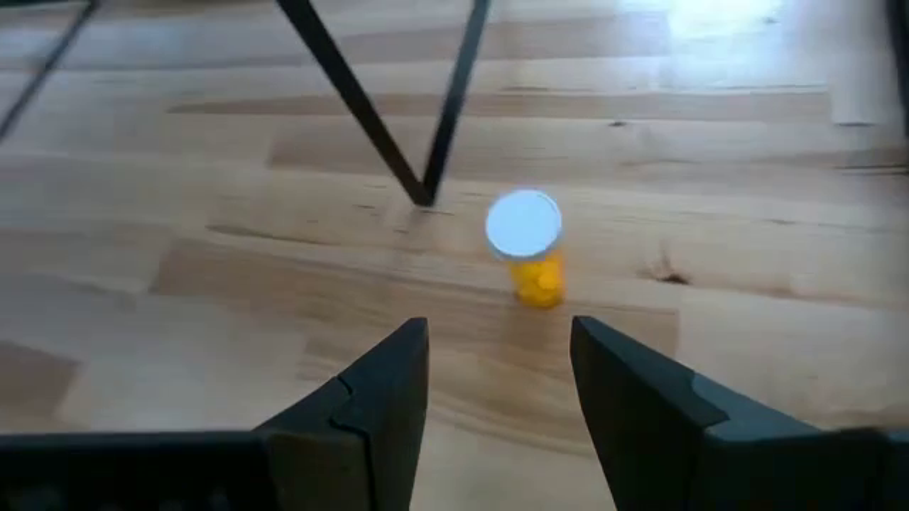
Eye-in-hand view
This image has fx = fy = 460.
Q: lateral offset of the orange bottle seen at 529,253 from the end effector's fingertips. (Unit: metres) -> 0.011 metres right.
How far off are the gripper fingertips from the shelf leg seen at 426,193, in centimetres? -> 14.4 centimetres.
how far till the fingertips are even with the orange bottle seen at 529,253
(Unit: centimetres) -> 4.9 centimetres.
